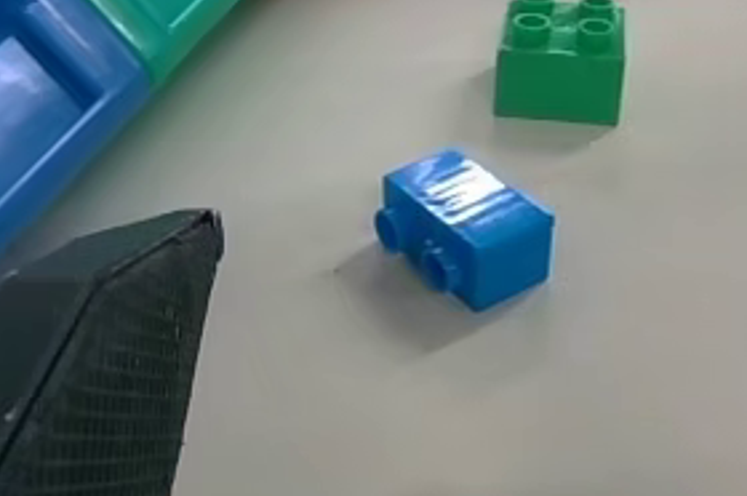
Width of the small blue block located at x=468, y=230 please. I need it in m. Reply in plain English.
0.025 m
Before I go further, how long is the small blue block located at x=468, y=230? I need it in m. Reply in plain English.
0.038 m end to end.
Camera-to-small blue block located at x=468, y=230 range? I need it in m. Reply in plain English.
Roughly 0.199 m.
